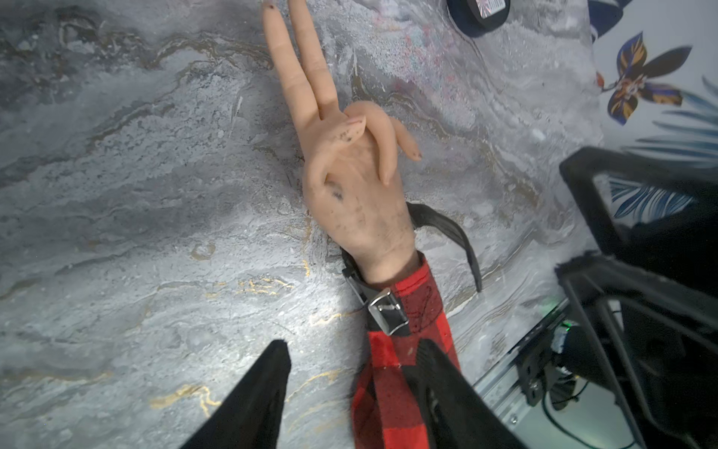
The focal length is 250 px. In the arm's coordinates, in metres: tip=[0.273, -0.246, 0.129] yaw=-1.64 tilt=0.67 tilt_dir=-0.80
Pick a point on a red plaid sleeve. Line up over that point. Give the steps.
Red plaid sleeve: at (387, 421)
Going straight down, the gripper lands at: (284, 282)
Offset right in the picture ~ 0.061 m
Offset up in the picture ~ -0.088 m
Picture right, in the arm's axes = (cos(yaw), sin(yaw)) = (cos(-1.64), sin(-1.64)) = (-0.069, -0.998)
Picture up, in the arm's axes = (-sin(yaw), cos(yaw)) = (0.998, -0.069)
Move = offset right * picture right + offset up * picture up = 0.061 * (-0.069, -0.998) + (-0.088) * (0.998, -0.069) = (-0.092, -0.055) m
Target = tip + move = (0.273, -0.246) + (-0.092, -0.055) = (0.181, -0.301) m
Distance to move = sqrt((-0.092)**2 + (-0.055)**2) = 0.107 m
Lined up before the move (within 0.02 m)? 0.107 >= 0.02, so no
